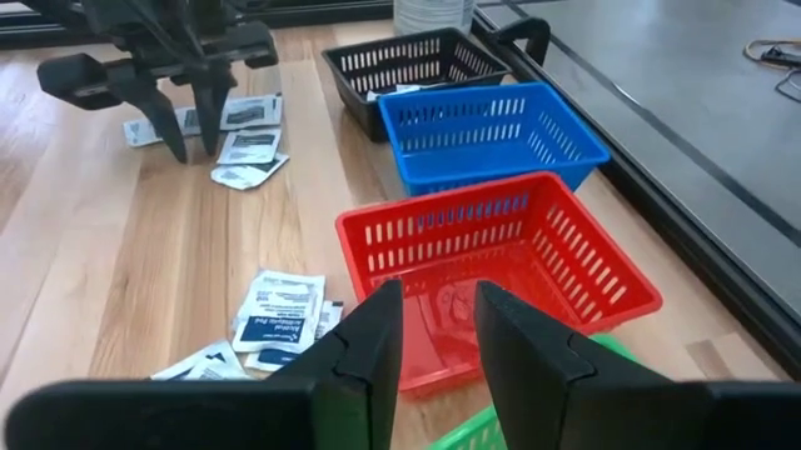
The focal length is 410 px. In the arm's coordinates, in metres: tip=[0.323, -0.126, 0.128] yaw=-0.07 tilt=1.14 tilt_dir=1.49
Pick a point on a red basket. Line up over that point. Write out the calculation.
Red basket: at (507, 231)
Where the gripper would land: (412, 449)
Gap right in the picture ≈ 0.069 m
Gap up in the picture ≈ 0.140 m
Picture right, in the arm's axes = (cos(yaw), sin(yaw)) = (cos(-0.07), sin(-0.07)) = (0.998, -0.070)
Picture up, in the arm's axes = (-sin(yaw), cos(yaw)) = (0.070, 0.998)
Move = gap right * picture right + gap up * picture up = 0.069 * (0.998, -0.070) + 0.140 * (0.070, 0.998) = (0.079, 0.135) m
New position = tip + move = (0.323, -0.126) + (0.079, 0.135) = (0.402, 0.009) m
Length of the move = sqrt(0.079^2 + 0.135^2) = 0.156 m
Already lined up (within 0.02 m)? 0.156 >= 0.02, so no
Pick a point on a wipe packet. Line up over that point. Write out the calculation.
Wipe packet: at (279, 311)
Where the gripper would land: (412, 449)
Gap right in the picture ≈ -0.084 m
Gap up in the picture ≈ 0.077 m
Picture right, in the arm's axes = (cos(yaw), sin(yaw)) = (cos(-0.07), sin(-0.07)) = (0.998, -0.070)
Picture up, in the arm's axes = (-sin(yaw), cos(yaw)) = (0.070, 0.998)
Move = gap right * picture right + gap up * picture up = -0.084 * (0.998, -0.070) + 0.077 * (0.070, 0.998) = (-0.078, 0.083) m
New position = tip + move = (0.323, -0.126) + (-0.078, 0.083) = (0.245, -0.043) m
Length of the move = sqrt((-0.078)^2 + 0.083^2) = 0.114 m
Already lined up (within 0.02 m)? 0.114 >= 0.02, so no
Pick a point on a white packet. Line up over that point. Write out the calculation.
White packet: at (268, 360)
Where the gripper would land: (412, 449)
Gap right in the picture ≈ -0.083 m
Gap up in the picture ≈ 0.046 m
Picture right, in the arm's axes = (cos(yaw), sin(yaw)) = (cos(-0.07), sin(-0.07)) = (0.998, -0.070)
Picture up, in the arm's axes = (-sin(yaw), cos(yaw)) = (0.070, 0.998)
Move = gap right * picture right + gap up * picture up = -0.083 * (0.998, -0.070) + 0.046 * (0.070, 0.998) = (-0.080, 0.052) m
New position = tip + move = (0.323, -0.126) + (-0.080, 0.052) = (0.243, -0.074) m
Length of the move = sqrt((-0.080)^2 + 0.052^2) = 0.095 m
Already lined up (within 0.02 m)? 0.095 >= 0.02, so no
